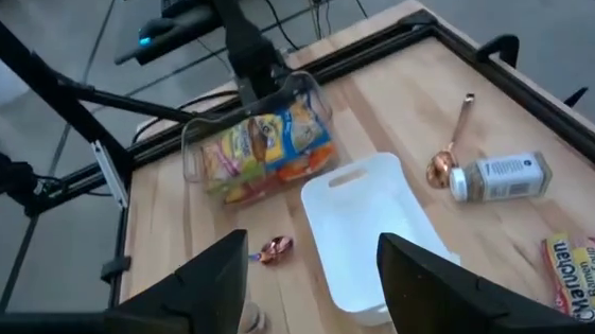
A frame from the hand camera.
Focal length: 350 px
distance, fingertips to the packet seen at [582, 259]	387 millimeters
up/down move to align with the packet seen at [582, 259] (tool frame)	137 millimeters down
